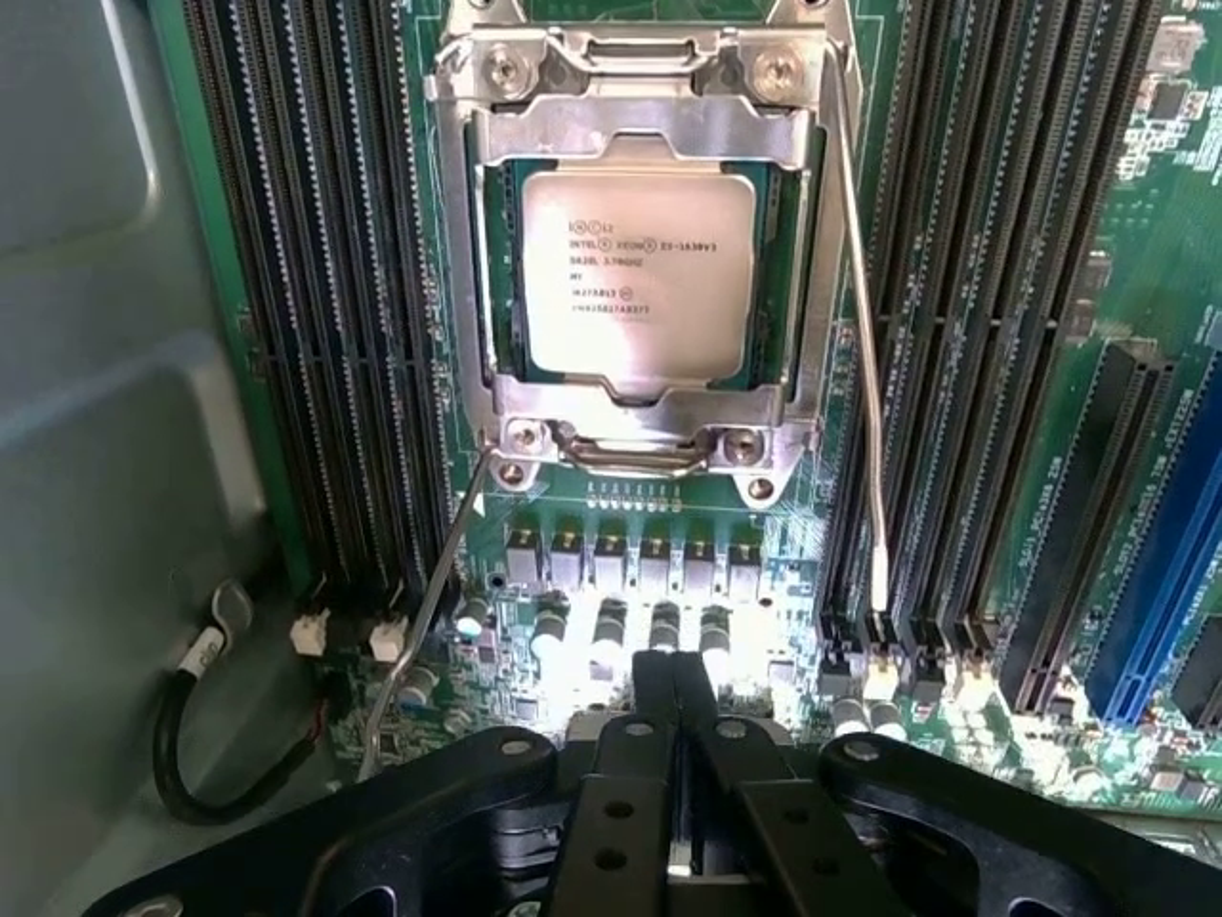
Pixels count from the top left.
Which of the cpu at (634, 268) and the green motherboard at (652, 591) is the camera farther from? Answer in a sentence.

Of the cpu at (634, 268) and the green motherboard at (652, 591), the more distant from the viewpoint is the green motherboard.

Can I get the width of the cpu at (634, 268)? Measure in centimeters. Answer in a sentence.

The width of the cpu at (634, 268) is 4.4 cm.

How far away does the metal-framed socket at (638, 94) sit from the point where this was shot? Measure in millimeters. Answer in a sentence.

The depth of the metal-framed socket at (638, 94) is 129 mm.

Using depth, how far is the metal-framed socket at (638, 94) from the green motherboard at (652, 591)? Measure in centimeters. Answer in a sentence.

The Euclidean distance from the metal-framed socket at (638, 94) to the green motherboard at (652, 591) measures 10.5 cm.

